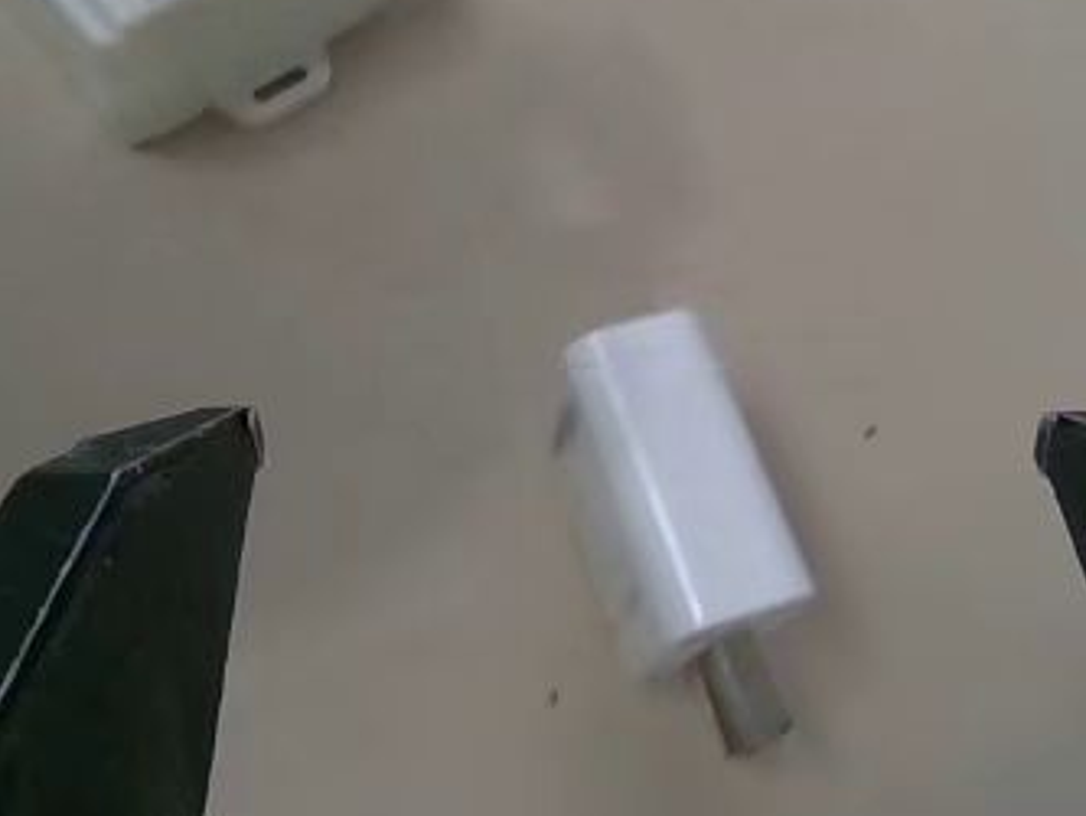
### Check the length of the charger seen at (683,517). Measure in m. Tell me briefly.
At full length, the charger seen at (683,517) measures close to 0.06m.

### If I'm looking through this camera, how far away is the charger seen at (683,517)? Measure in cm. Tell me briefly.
The charger seen at (683,517) sits 18cm from the camera.

